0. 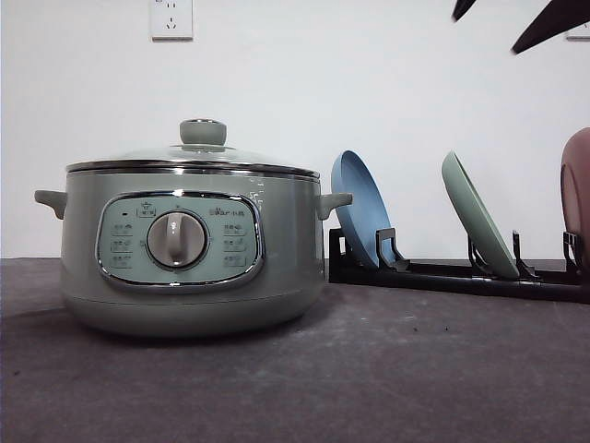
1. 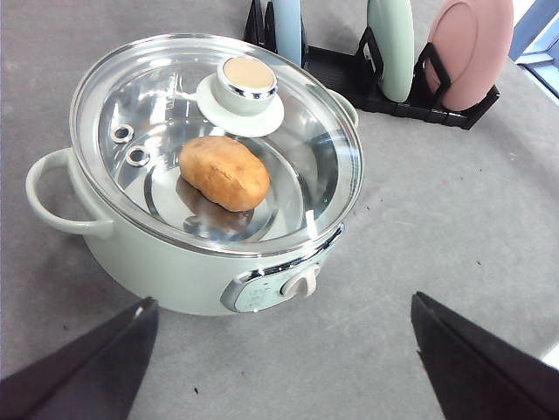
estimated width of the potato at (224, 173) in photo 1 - 6.3 cm
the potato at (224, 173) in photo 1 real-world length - 9.1 cm
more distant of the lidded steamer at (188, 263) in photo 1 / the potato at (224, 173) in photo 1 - the potato
